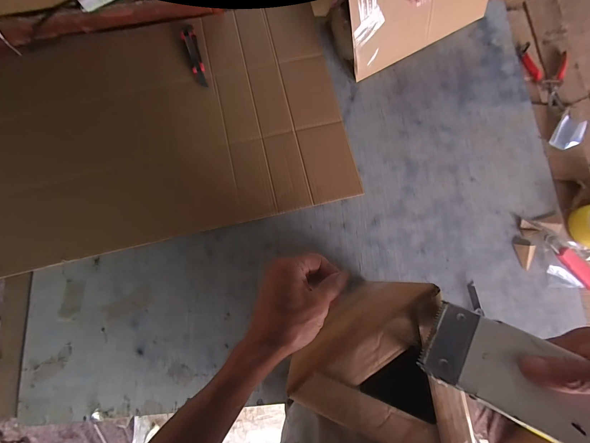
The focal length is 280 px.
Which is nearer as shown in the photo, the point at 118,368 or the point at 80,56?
the point at 118,368

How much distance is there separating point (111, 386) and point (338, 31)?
3.097ft

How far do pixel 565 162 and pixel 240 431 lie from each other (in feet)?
4.886

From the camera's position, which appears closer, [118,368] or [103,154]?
[118,368]

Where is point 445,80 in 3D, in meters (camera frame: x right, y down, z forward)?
(0.385, -0.359, 0.722)

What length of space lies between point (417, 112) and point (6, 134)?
45.23 inches

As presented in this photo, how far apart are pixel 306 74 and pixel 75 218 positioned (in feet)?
3.159

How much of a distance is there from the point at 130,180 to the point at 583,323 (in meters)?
1.481

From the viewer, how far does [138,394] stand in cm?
59.4

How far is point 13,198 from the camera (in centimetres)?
84.8

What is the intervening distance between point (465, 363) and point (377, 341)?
78 mm

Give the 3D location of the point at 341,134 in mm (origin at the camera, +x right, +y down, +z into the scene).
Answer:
(114, -211, 689)

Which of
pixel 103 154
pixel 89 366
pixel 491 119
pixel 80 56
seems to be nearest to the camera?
pixel 89 366

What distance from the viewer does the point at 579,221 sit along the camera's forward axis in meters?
0.625

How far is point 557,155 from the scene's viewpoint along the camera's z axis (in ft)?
2.210

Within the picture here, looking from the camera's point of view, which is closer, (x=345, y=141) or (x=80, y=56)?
(x=345, y=141)

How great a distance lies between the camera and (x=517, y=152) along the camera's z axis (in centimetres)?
67.4

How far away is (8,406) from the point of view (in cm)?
58.3

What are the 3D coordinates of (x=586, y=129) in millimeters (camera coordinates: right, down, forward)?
(691, -218, 668)

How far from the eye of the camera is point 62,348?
0.597 m

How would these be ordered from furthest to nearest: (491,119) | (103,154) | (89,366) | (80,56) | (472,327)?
(103,154) > (80,56) > (491,119) > (89,366) > (472,327)

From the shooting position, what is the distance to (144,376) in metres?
0.598

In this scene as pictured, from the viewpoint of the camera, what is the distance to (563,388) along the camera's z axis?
0.202 metres
